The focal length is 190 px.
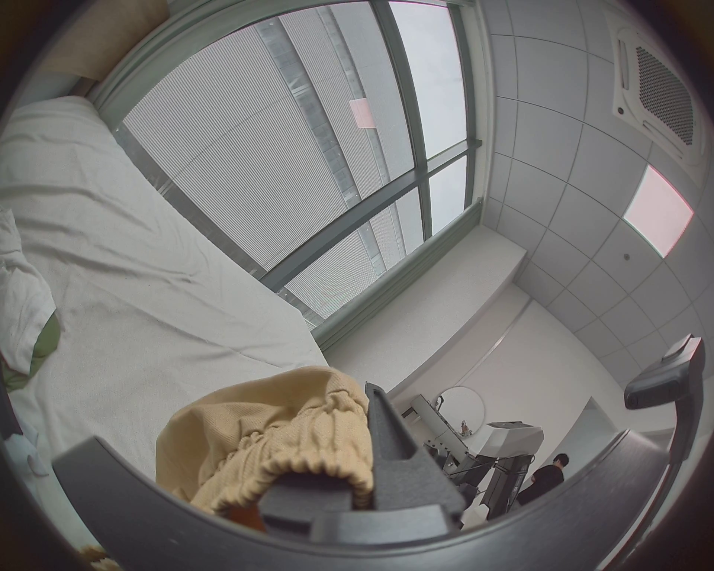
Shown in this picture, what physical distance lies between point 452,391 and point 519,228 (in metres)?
2.235

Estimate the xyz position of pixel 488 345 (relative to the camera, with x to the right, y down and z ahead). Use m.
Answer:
(1.813, 0.824, 2.262)

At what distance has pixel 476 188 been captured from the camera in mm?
2116

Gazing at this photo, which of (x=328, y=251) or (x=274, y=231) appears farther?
(x=328, y=251)

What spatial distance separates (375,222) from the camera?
1589 mm

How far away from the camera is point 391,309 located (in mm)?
2185

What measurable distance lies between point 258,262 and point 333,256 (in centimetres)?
57.9

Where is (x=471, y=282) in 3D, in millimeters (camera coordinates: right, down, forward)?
(1377, -33, 2085)

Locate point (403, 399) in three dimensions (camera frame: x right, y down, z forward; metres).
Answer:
(0.617, 1.469, 2.232)

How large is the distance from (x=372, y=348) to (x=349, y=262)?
38.33 inches

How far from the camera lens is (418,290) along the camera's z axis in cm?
222.4

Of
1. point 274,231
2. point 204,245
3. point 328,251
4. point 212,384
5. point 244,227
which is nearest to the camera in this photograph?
point 212,384

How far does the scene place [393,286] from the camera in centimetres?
205.6

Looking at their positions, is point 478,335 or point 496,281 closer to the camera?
point 496,281

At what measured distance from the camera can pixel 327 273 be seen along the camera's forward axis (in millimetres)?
1608

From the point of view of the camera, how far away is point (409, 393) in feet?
7.387

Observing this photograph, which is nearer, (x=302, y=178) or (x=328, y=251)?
(x=302, y=178)

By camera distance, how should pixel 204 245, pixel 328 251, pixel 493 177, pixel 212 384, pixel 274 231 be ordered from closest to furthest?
pixel 212 384 < pixel 204 245 < pixel 274 231 < pixel 328 251 < pixel 493 177

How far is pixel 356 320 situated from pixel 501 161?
7.732 feet

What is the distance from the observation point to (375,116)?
1064 millimetres

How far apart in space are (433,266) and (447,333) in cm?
86.2

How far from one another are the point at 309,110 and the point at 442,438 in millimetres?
3000

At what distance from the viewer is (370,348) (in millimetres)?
2021
